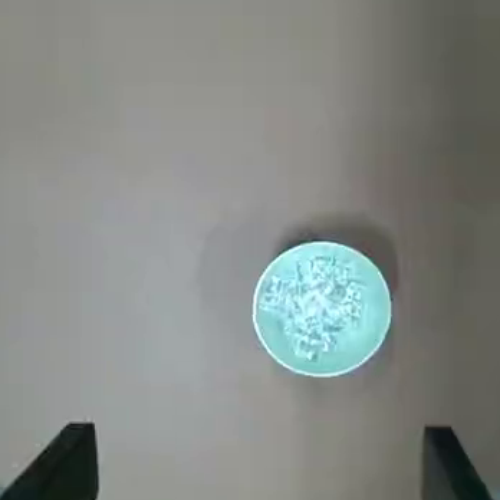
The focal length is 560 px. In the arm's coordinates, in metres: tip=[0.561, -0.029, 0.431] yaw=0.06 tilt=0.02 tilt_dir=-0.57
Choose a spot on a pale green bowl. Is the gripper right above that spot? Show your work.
Pale green bowl: at (358, 342)
Spot straight below the gripper: (286, 250)
Error right in the picture ≈ 0.073 m
Error up in the picture ≈ -0.096 m
Picture right, in the arm's axes = (cos(yaw), sin(yaw)) = (cos(0.06), sin(0.06)) = (0.998, 0.060)
Picture up, in the arm's axes = (-sin(yaw), cos(yaw)) = (-0.060, 0.998)
Move = error right × picture right + error up × picture up = 0.073 × (0.998, 0.060) + (-0.096) × (-0.060, 0.998) = (0.079, -0.091) m
Goal = tip + move = (0.561, -0.029) + (0.079, -0.091) = (0.640, -0.120) m
Length of the move = √(0.079² + (-0.091)²) = 0.121 m
Lined up (within 0.02 m)? 0.121 ≥ 0.02, so no
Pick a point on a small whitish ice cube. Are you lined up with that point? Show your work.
Small whitish ice cube: at (316, 302)
Spot straight below the gripper: (286, 250)
Error right in the picture ≈ 0.031 m
Error up in the picture ≈ -0.056 m
Picture right, in the arm's axes = (cos(yaw), sin(yaw)) = (cos(0.06), sin(0.06)) = (0.998, 0.060)
Picture up, in the arm's axes = (-sin(yaw), cos(yaw)) = (-0.060, 0.998)
Move = error right × picture right + error up × picture up = 0.031 × (0.998, 0.060) + (-0.056) × (-0.060, 0.998) = (0.034, -0.054) m
Goal = tip + move = (0.561, -0.029) + (0.034, -0.054) = (0.595, -0.083) m
Length of the move = √(0.034² + (-0.054)²) = 0.064 m
Lined up (within 0.02 m)? 0.064 ≥ 0.02, so no
